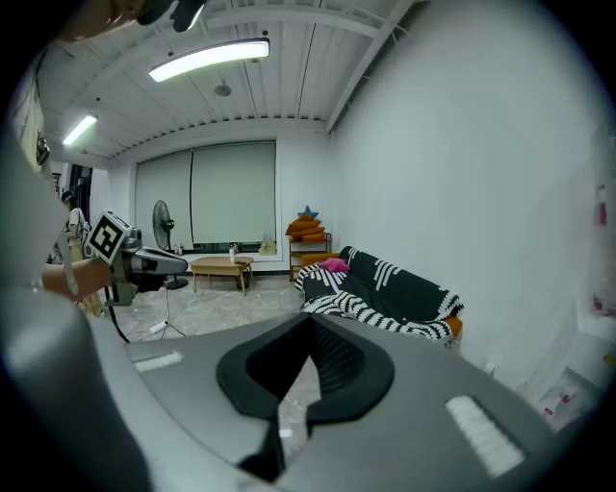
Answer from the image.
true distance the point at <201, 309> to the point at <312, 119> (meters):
3.37
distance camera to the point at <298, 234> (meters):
2.17
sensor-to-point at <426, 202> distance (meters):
0.76
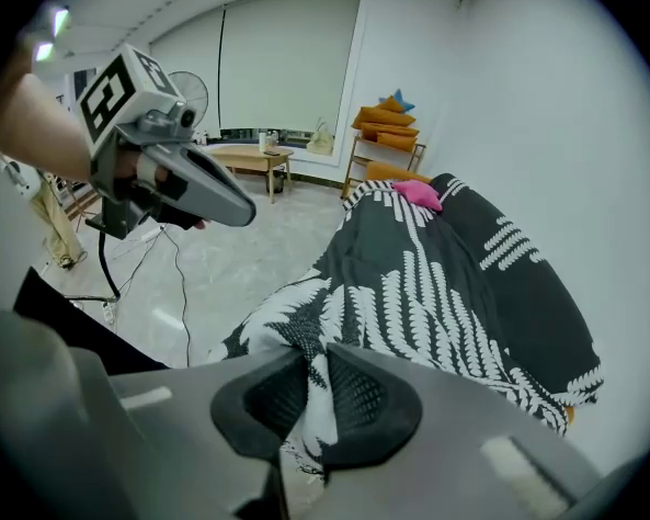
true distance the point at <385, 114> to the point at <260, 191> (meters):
1.43
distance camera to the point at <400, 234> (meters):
0.70
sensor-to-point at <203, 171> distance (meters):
0.11
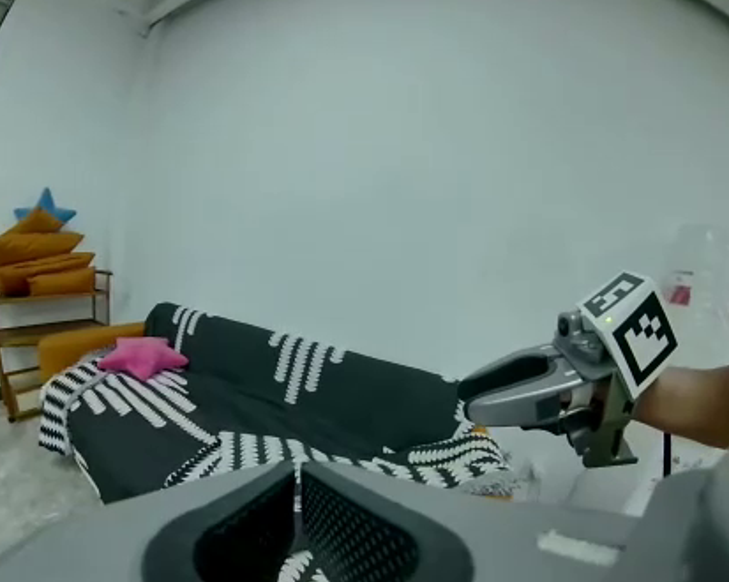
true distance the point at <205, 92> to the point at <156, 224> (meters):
0.77
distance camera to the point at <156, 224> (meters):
1.16
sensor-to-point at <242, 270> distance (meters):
1.05
